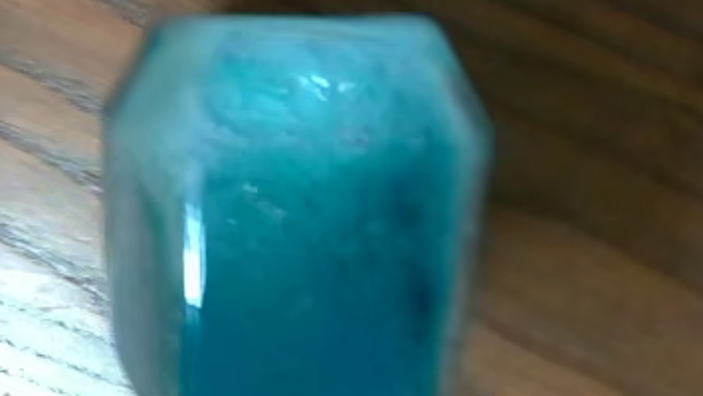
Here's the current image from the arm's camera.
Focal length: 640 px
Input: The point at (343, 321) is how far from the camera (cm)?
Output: 7.9 centimetres
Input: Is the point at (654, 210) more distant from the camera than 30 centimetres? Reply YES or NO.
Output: NO
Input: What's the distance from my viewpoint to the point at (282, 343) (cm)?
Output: 7.7 centimetres
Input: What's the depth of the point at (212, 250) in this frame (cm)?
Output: 7.4 centimetres
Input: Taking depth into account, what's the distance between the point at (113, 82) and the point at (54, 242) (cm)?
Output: 3.2 centimetres
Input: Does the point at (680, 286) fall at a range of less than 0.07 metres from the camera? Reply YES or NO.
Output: NO
